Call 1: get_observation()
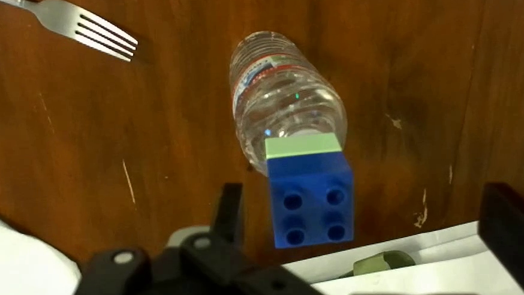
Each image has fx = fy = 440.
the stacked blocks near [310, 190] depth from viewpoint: 16.4cm.
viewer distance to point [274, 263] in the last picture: 47.4cm.
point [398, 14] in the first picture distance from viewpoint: 37.5cm.
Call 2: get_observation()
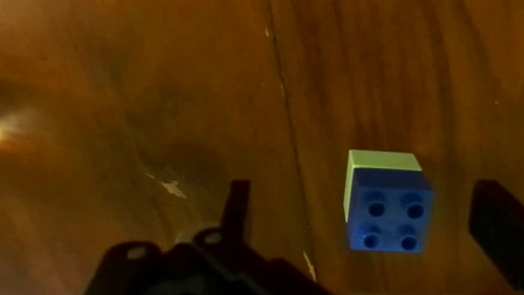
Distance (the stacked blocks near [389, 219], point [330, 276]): 7.9cm.
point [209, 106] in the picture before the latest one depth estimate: 39.2cm.
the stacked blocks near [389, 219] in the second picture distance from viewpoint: 18.8cm.
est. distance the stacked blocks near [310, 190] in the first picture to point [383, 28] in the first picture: 26.0cm.
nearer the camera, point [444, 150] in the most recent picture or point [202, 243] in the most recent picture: Point [202, 243] in the most recent picture.
